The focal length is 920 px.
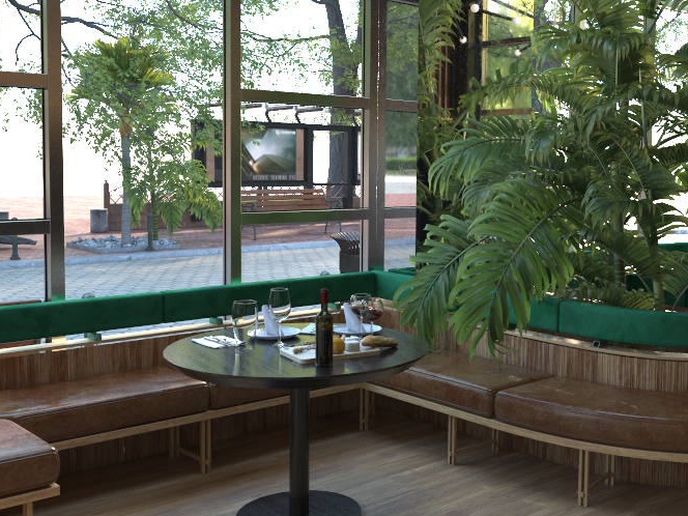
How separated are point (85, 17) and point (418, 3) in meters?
1.86

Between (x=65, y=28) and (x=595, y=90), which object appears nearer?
(x=65, y=28)

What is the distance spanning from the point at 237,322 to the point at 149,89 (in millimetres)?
1727

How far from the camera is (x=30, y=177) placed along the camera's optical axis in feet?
15.5

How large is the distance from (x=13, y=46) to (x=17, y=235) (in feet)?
2.94

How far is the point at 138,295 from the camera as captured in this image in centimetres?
489

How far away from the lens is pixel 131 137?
16.4ft

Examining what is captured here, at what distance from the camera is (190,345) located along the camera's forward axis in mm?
4075

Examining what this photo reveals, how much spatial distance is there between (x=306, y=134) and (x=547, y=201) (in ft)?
5.15

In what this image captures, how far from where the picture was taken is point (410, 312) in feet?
17.1

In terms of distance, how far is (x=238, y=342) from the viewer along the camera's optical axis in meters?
3.89

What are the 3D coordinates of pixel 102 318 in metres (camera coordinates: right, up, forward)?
(-1.17, -0.29, 4.78)

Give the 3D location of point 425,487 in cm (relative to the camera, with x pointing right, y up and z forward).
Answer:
(39, -109, 441)

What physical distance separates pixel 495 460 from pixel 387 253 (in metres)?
1.63

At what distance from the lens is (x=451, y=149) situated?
5.40 meters

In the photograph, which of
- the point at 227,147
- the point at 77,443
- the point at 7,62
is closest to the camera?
the point at 77,443

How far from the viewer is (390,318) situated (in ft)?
18.7

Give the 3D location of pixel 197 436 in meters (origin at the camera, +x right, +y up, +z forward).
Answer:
(-0.77, -0.95, 5.17)

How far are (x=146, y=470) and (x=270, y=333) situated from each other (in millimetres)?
1078

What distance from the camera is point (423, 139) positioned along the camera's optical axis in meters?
5.59

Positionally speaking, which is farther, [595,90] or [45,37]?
[595,90]

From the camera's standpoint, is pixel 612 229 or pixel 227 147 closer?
pixel 612 229

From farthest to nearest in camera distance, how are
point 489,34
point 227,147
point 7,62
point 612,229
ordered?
point 489,34 > point 227,147 > point 612,229 > point 7,62
